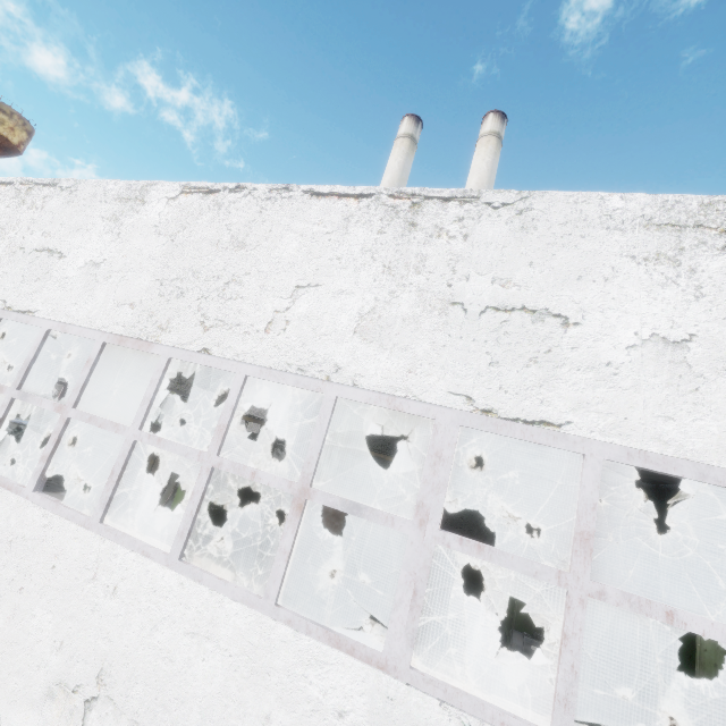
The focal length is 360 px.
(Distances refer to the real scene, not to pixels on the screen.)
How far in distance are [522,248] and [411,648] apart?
167 inches

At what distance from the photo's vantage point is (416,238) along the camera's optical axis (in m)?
4.58

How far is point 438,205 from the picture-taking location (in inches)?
183

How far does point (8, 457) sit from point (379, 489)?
13.5 meters

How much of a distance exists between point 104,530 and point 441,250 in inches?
213

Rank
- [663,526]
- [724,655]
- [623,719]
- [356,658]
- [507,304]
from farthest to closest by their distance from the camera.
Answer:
1. [663,526]
2. [724,655]
3. [623,719]
4. [507,304]
5. [356,658]

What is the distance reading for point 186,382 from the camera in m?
22.6

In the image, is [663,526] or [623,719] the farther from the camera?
[663,526]

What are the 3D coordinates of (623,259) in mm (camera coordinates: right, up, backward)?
(2754, 1098, -3840)

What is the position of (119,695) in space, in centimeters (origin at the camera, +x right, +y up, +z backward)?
(-255, -349, -380)

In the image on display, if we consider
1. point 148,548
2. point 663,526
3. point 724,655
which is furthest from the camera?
point 663,526

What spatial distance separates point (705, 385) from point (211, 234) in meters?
6.28

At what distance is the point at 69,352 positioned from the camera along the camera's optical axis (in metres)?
16.0

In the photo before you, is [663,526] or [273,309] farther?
[663,526]

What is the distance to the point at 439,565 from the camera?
19344 mm

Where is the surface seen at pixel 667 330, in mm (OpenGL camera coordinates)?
(2953, 313, -3520)

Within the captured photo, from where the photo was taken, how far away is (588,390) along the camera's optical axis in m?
3.54

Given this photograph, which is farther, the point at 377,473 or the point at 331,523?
the point at 377,473

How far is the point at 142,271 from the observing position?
18.8 ft

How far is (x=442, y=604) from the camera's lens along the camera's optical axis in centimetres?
1359

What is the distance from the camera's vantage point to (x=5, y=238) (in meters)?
7.02

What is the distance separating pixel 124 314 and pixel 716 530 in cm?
1939

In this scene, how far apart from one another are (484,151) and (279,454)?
26782 millimetres
